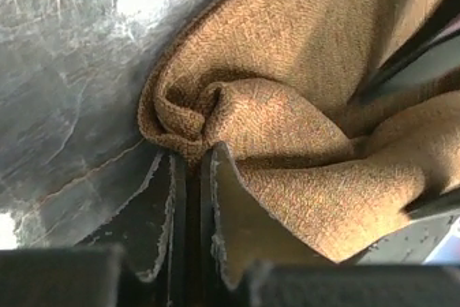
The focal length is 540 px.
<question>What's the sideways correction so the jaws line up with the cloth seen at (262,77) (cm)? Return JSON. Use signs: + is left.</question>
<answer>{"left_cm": -2.0}</answer>
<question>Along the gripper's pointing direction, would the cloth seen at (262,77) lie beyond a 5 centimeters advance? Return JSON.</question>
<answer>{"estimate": false}</answer>
